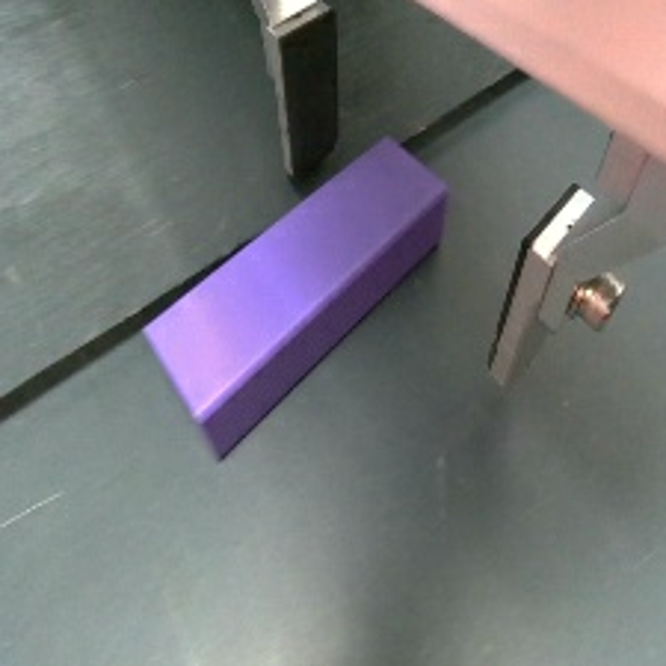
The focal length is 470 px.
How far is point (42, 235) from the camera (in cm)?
14.0
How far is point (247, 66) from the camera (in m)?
0.163
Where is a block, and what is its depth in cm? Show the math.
Position in the image: (250, 333)
Endpoints: (180, 396), (417, 160)
Apparent size = sqrt((417 - 180)^2 + (396 - 160)^2) = 334 px
Physical size: about 10.0 cm
Depth = focal length * physical size / apparent size = 470 * 10.0 / 334 = 14.1 cm
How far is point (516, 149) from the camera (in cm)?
20.4
